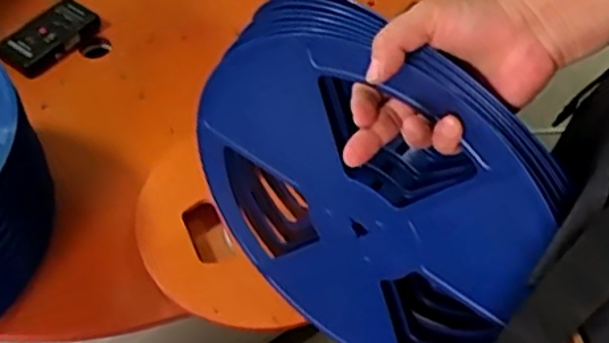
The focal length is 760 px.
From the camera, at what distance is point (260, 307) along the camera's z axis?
752 millimetres

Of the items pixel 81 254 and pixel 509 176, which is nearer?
pixel 509 176

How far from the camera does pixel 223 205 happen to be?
65.6cm

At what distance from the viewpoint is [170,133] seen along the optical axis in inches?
36.33

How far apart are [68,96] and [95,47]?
0.09 m

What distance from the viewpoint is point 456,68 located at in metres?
0.46

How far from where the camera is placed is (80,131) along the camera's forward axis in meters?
0.90

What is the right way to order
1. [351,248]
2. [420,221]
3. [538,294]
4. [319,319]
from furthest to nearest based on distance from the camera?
1. [319,319]
2. [351,248]
3. [420,221]
4. [538,294]

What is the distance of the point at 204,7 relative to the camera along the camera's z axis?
105.0 centimetres

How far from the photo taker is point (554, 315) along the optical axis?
0.42 meters

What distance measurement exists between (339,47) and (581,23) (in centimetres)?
14.6

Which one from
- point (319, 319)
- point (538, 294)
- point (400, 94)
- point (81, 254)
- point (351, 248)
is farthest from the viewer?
point (81, 254)

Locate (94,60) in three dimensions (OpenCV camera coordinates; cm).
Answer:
(-27.6, -14.6, 99.3)

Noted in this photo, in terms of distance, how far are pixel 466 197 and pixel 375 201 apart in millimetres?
77

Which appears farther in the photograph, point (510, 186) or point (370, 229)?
point (370, 229)

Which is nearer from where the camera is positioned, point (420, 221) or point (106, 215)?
point (420, 221)

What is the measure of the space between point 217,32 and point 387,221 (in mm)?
569

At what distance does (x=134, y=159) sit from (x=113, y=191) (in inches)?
2.37

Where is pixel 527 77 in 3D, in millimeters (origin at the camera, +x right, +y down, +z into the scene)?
(130, -55, 441)

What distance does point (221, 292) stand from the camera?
754mm

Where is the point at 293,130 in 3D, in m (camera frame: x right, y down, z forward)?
(-0.008, -0.029, 0.544)

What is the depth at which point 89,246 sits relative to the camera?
2.584ft

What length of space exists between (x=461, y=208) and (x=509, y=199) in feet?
0.13
